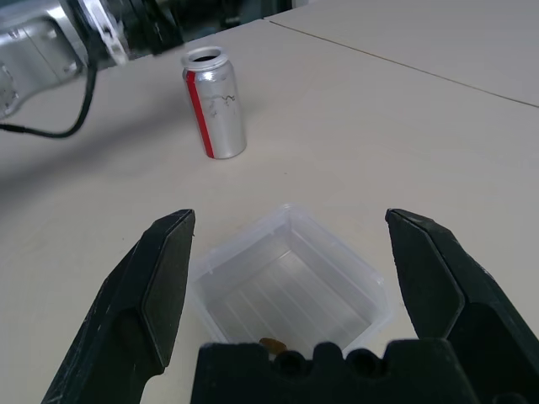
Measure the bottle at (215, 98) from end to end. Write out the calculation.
Real size ≈ 12.5 cm
Edges: (200, 48), (233, 156)
Apparent size = √((233 - 200)² + (156 - 48)²) = 113 px
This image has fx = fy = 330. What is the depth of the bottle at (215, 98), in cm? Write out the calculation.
Depth = focal length · real size / apparent size = 330 · 12.5 / 113 = 36.5 cm
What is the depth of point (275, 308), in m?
0.250
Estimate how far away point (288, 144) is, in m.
0.430
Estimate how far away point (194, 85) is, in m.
0.341
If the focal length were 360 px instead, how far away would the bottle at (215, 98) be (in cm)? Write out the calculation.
Depth = focal length · real size / apparent size = 360 · 12.5 / 113 = 39.8 cm
